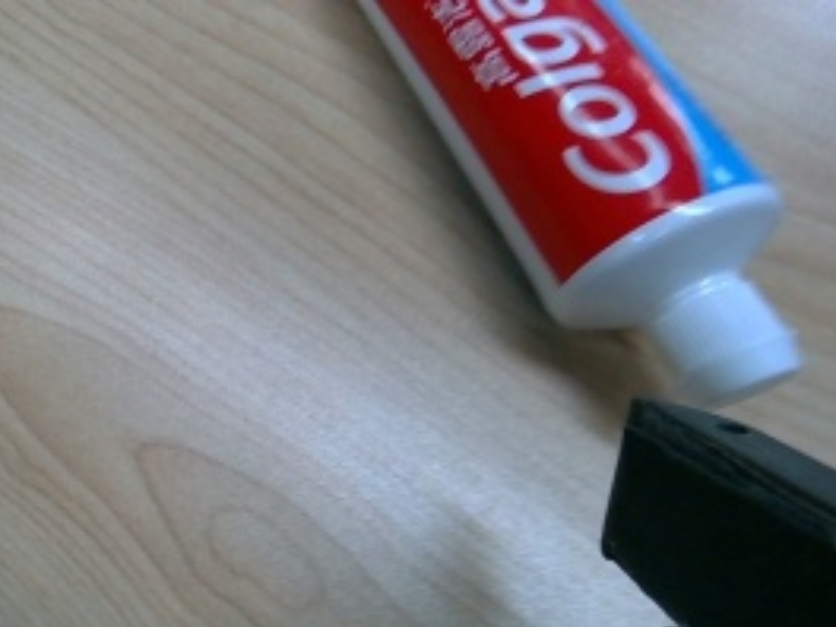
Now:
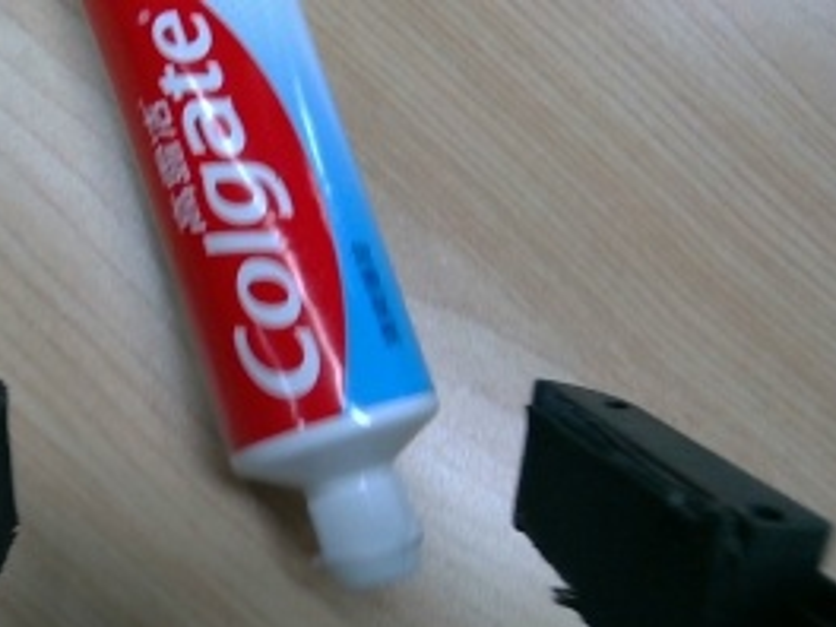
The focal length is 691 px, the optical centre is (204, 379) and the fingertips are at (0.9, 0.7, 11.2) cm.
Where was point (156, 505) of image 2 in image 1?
[459, 381]
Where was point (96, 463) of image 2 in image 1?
[392, 346]
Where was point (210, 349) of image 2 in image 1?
[513, 202]
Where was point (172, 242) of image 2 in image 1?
[465, 113]
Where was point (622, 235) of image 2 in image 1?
out of view
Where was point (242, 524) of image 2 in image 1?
[550, 396]
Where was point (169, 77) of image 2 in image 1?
out of view
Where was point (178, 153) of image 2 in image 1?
[477, 27]
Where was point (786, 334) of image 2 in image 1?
out of view
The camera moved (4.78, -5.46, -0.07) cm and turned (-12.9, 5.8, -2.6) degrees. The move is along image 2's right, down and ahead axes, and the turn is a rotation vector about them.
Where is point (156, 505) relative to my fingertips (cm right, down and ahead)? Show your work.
In image 1: (459, 381)
Lens distortion: small
With the camera's turn undone = (459, 381) rotated by (12.9, -5.8, 2.6) degrees = (390, 235)
Shift in y = 235 - 505 = -270 px
Pixels from centre = 235 - 379 = -144 px
Depth = (focal length * move down - pixels from centre * move ahead) / shift = (691 * (-5.46) - (-144) * (-0.07)) / (-270) = (-3772.86 - 10.08) / (-270) = -3782.94 / (-270) = 14.0 cm
Right of the camera = (x - centre x) * depth / focal length = (156 - 204) * 14.0 / 691 = -1.0 cm
Down from the camera = (y - centre y) * depth / focal length = (505 - 379) * 14.0 / 691 = 2.6 cm
From the fingertips = (right, down, depth) - fingertips = (-1.0, 2.6, 14.0) - (0.9, 0.7, 11.2) = (-1.9, 1.9, 2.8) cm
Between the fingers? no
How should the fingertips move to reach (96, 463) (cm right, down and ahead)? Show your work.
In image 1: (392, 346)
Lens distortion: small
With the camera's turn undone = (392, 346) rotated by (12.9, -5.8, 2.6) degrees = (329, 195)
Shift in y = 195 - 463 = -268 px
Pixels from centre = 195 - 379 = -184 px
Depth = (focal length * move down - pixels from centre * move ahead) / shift = (691 * (-5.46) - (-184) * (-0.07)) / (-268) = (-3772.86 - 12.88) / (-268) = -3785.74 / (-268) = 14.1 cm
Right of the camera = (x - centre x) * depth / focal length = (96 - 204) * 14.1 / 691 = -2.2 cm
Down from the camera = (y - centre y) * depth / focal length = (463 - 379) * 14.1 / 691 = 1.7 cm
From the fingertips = (right, down, depth) - fingertips = (-2.2, 1.7, 14.1) - (0.9, 0.7, 11.2) = (-3.1, 1.0, 2.9) cm
Between the fingers? no
